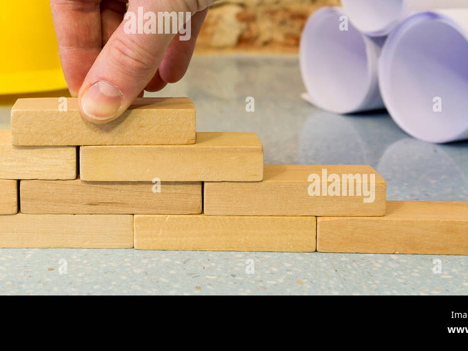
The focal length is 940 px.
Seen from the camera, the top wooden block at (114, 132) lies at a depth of 433 mm.
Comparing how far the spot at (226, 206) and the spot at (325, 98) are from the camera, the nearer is the spot at (226, 206).
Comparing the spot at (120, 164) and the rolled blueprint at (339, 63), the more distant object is the rolled blueprint at (339, 63).
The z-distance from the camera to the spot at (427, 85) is 604 mm.
